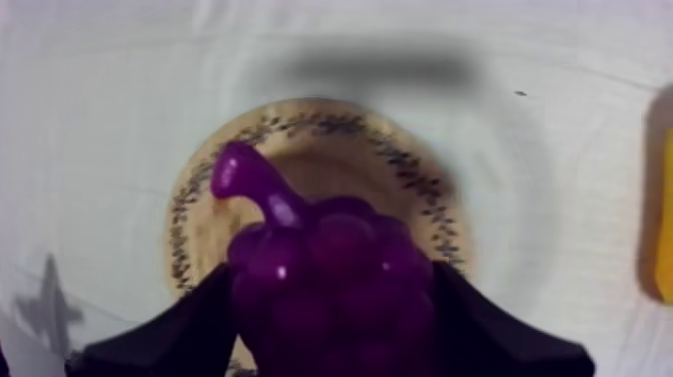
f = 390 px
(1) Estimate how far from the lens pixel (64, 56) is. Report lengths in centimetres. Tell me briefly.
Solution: Along the camera's viewing axis, pixel (64, 56) is 39.8 cm out.
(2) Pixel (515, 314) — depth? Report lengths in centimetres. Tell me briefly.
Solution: The camera sees pixel (515, 314) at a depth of 32.5 cm.
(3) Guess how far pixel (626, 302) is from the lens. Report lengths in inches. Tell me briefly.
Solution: Along the camera's viewing axis, pixel (626, 302) is 11.9 in out.
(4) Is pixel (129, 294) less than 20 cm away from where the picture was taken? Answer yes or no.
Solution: No.
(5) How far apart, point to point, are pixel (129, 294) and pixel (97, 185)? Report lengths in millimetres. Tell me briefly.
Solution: The distance of pixel (129, 294) from pixel (97, 185) is about 136 mm.
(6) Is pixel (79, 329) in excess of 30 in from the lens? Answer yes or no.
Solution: No.
